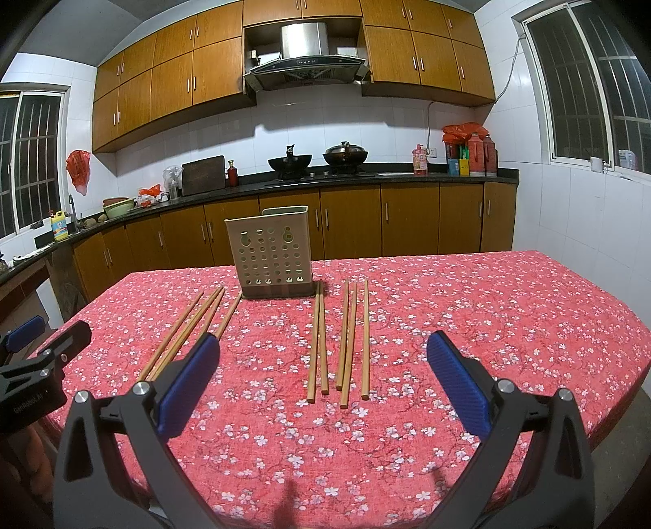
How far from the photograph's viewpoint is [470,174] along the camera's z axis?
1.673 m

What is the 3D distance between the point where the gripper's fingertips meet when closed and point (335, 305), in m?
0.257

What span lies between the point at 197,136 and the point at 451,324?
2290 mm

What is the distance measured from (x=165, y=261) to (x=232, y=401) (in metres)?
1.728

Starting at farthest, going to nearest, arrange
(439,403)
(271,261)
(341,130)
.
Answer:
(341,130) → (271,261) → (439,403)

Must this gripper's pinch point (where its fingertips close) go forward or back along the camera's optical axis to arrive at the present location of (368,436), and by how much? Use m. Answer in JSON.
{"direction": "forward", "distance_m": 0.045}

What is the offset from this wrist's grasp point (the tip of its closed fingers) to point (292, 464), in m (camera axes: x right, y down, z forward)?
(-0.026, 0.121, 0.022)

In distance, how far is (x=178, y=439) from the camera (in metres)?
0.161

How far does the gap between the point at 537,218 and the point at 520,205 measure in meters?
0.209

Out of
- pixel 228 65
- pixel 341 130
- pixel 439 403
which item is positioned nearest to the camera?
pixel 439 403

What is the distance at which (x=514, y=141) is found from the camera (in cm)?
134.4

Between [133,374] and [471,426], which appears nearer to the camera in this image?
[471,426]

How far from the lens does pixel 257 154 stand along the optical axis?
1.861 m

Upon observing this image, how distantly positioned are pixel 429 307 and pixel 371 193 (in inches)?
48.49

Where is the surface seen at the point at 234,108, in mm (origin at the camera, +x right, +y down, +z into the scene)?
(-742, -1293, 1675)

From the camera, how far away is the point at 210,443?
164mm

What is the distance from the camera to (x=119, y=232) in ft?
4.553

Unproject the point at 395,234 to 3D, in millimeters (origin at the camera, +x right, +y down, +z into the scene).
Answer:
(457, -204, 1569)

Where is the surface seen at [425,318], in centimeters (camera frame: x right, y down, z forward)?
(14.2, 7.5, 32.6)

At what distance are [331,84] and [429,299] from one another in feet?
6.646

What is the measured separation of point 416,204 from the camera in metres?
1.500

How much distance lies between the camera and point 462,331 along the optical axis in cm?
28.5

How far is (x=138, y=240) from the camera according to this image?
1.493 metres

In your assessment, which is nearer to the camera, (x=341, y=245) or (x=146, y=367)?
(x=146, y=367)

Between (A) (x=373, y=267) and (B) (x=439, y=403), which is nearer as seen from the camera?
(B) (x=439, y=403)

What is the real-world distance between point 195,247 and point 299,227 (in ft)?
4.704

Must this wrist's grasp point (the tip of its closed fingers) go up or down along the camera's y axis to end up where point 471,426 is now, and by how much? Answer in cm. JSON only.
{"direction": "down", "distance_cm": 1.9}
